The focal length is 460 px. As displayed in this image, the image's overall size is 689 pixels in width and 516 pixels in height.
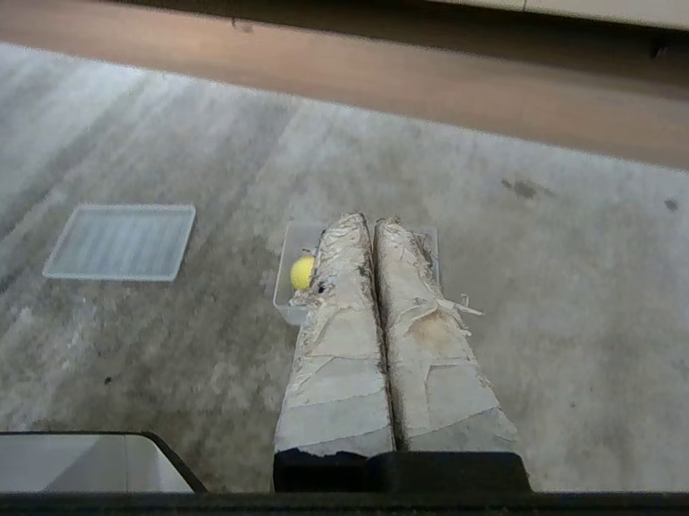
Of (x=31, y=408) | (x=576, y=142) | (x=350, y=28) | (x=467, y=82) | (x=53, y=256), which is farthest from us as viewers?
(x=350, y=28)

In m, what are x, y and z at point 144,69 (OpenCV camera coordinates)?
(-0.577, -0.541, 1.299)

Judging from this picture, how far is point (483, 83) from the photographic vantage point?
3.921 feet

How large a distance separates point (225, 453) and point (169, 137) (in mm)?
773

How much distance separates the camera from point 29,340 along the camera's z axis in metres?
0.801

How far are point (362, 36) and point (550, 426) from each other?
44.97 inches

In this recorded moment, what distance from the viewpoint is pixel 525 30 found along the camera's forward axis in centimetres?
133.2

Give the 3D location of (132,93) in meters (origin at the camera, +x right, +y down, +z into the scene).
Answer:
(-0.579, -0.447, 1.227)

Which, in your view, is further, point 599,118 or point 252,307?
point 599,118

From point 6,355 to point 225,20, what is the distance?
1.157 meters

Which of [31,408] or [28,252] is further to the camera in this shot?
[28,252]

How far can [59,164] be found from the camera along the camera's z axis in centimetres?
107.0

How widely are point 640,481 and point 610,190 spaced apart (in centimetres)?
56.5

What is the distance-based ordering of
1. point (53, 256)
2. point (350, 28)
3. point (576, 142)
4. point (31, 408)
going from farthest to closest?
point (350, 28), point (576, 142), point (53, 256), point (31, 408)

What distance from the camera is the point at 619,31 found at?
4.278ft

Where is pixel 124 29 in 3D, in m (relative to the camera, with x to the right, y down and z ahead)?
(-0.707, -0.732, 1.443)

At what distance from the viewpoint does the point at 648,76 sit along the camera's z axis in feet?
3.893

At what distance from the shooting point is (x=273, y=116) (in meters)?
1.142

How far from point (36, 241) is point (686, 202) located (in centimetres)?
133.7

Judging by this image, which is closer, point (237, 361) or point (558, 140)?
point (237, 361)

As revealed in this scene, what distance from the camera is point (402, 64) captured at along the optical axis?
1.257m

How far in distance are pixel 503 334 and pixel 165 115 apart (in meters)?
0.960

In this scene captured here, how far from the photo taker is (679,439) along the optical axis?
0.687m
